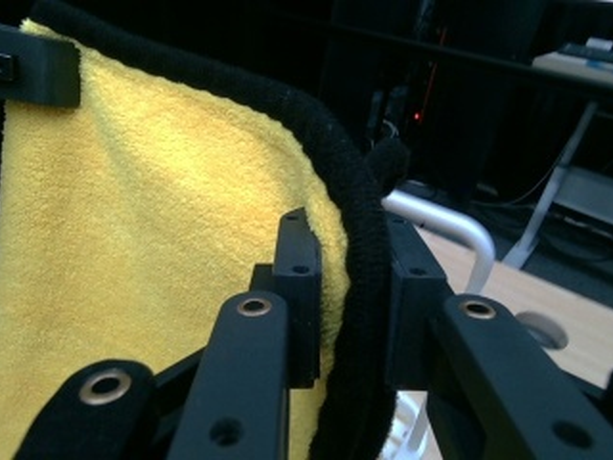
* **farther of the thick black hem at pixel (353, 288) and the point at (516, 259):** The point at (516, 259)
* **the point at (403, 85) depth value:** 1867 mm
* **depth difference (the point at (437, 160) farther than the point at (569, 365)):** 1470 mm
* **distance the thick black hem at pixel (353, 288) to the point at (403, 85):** 1952 mm
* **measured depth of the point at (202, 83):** 139 mm
